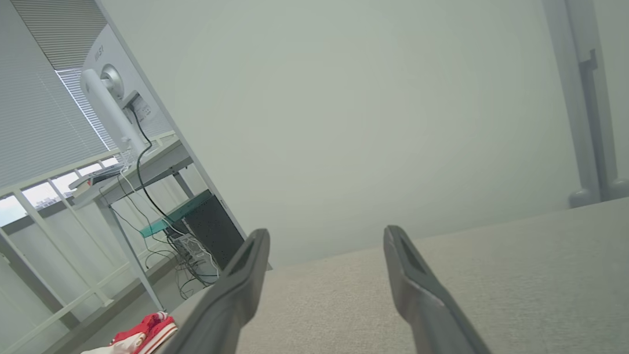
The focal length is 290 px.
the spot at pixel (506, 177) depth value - 64 cm
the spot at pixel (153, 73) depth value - 93 cm
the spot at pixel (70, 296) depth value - 211 cm
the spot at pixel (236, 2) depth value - 74 cm
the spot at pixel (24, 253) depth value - 183 cm
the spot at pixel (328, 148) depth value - 79 cm
